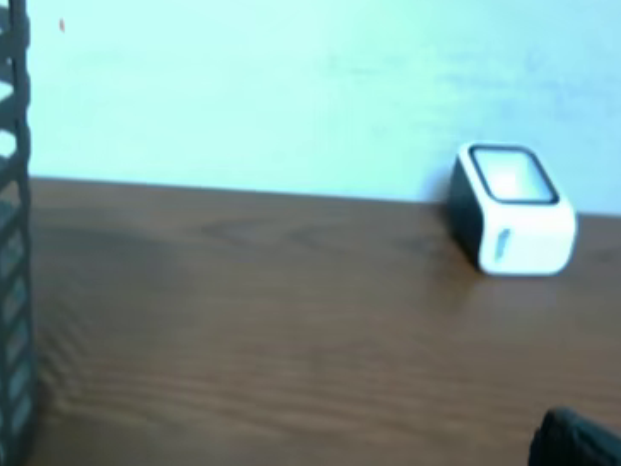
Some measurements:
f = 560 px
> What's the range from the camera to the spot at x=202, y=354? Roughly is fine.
around 38 cm
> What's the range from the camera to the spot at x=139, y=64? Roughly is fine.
around 54 cm
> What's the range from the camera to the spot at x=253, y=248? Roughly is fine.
around 51 cm
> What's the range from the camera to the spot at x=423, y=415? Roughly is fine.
around 36 cm
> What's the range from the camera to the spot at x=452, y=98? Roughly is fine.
around 59 cm
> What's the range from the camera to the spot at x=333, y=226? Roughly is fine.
around 57 cm
